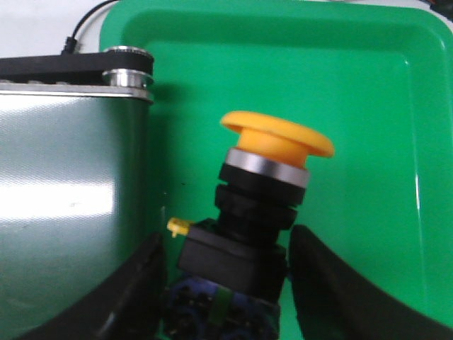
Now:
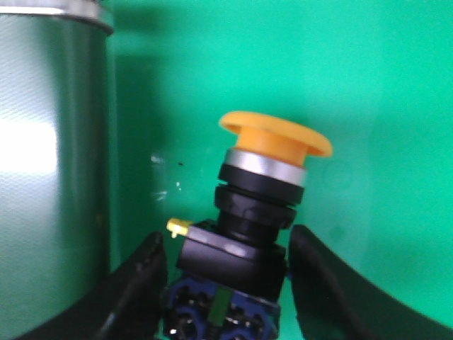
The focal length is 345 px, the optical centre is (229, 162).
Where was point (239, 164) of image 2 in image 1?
moved
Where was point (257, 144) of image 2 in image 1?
moved
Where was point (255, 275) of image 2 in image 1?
moved
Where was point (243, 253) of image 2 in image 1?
moved
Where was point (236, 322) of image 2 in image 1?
moved
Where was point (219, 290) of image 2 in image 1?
moved
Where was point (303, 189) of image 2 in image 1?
on the gripper
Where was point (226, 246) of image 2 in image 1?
moved
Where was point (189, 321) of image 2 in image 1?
moved
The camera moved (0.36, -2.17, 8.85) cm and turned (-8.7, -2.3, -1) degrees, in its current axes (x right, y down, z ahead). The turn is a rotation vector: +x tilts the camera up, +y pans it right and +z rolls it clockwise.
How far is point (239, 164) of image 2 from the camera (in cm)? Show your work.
Match in image 1: it moved, so can't triangulate
Depth by eye ≈ 10.5 cm
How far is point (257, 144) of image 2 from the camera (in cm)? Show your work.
Match in image 1: it moved, so can't triangulate
Depth by eye ≈ 10.6 cm
